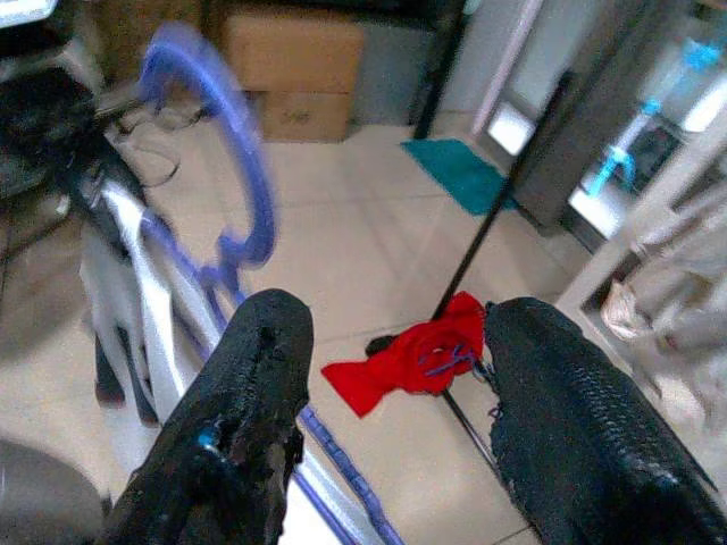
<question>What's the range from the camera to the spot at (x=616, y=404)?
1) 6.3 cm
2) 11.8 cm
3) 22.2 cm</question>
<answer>1</answer>
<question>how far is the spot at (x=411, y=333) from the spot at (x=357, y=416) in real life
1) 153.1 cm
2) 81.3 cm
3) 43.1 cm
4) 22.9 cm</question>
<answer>4</answer>
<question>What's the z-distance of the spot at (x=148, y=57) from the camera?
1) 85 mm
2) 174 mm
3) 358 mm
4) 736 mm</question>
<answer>2</answer>
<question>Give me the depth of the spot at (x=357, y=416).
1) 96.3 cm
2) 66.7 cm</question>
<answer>1</answer>
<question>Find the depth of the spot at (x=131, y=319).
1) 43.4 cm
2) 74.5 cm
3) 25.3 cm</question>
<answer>3</answer>
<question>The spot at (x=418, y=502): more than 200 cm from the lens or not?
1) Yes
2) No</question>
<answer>2</answer>
